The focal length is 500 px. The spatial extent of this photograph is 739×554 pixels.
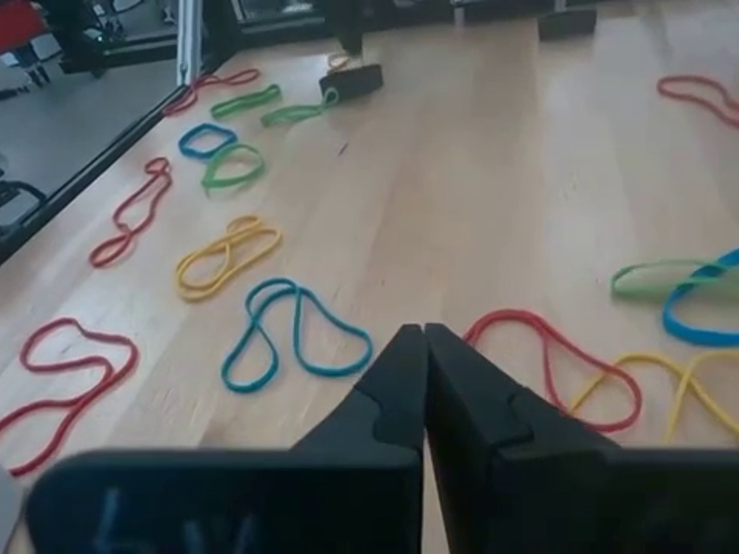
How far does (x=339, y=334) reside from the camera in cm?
24.6

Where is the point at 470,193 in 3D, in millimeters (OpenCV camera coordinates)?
(63, -53, 314)

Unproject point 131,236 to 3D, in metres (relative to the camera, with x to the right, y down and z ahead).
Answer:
(-0.169, -0.029, 0.357)

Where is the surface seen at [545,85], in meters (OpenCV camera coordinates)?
(0.145, -0.157, 0.407)

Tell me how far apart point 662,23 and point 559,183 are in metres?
0.282

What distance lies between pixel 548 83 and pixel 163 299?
33.9 cm

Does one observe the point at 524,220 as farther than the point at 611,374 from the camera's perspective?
Yes

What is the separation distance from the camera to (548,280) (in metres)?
0.245

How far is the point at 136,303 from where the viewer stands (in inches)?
11.70

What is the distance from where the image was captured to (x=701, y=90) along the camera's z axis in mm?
355

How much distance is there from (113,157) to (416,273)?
364 mm

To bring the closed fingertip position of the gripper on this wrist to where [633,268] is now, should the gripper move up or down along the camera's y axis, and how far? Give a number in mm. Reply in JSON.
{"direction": "up", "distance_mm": 22}

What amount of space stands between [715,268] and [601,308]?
5.7 cm

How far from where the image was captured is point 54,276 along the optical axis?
337 mm

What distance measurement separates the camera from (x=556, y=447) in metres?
0.061

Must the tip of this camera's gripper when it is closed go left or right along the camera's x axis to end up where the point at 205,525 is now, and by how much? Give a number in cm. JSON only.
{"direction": "left", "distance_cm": 2.3}

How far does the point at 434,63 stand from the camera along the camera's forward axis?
19.23 inches

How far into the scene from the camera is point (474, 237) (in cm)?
28.1

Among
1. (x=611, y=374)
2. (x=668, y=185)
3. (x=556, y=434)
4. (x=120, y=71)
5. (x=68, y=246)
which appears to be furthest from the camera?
(x=120, y=71)

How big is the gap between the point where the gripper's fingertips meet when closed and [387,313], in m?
0.142

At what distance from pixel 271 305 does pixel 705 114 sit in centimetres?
31.0

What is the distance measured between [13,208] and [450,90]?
373 mm

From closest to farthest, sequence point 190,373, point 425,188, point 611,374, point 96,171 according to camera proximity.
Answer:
1. point 611,374
2. point 190,373
3. point 425,188
4. point 96,171

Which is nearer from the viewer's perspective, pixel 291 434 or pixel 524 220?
pixel 291 434

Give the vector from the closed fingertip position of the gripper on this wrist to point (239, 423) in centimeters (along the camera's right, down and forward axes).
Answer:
(-6.8, 4.6, 10.8)

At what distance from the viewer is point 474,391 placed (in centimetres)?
7.8

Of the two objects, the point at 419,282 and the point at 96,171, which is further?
the point at 96,171
